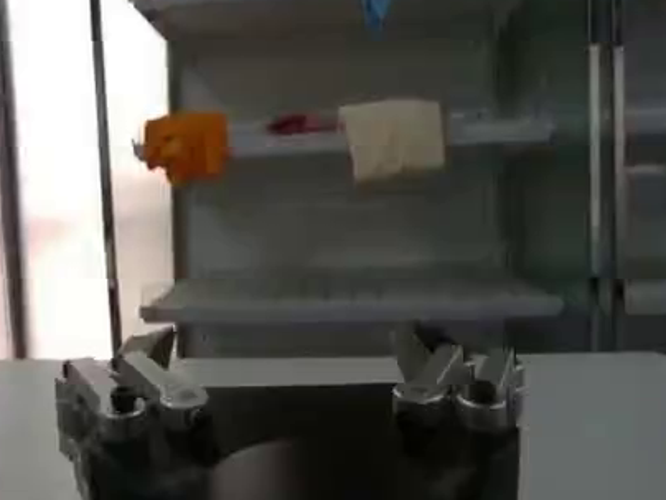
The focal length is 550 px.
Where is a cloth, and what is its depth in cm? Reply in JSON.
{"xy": [394, 127], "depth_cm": 112.8}
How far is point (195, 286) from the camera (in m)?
1.404
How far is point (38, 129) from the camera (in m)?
1.872
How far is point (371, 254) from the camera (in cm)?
151.6
